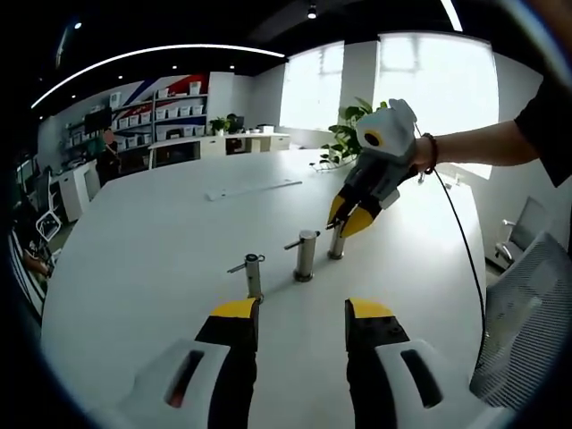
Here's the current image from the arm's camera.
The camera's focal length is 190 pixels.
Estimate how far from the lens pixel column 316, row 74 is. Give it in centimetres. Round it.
297 centimetres
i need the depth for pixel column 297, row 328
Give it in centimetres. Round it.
17 centimetres
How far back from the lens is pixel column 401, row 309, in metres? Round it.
0.19 metres
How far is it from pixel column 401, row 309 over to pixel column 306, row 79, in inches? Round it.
168 inches
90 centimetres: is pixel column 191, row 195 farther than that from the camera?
no
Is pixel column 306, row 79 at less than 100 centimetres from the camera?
no
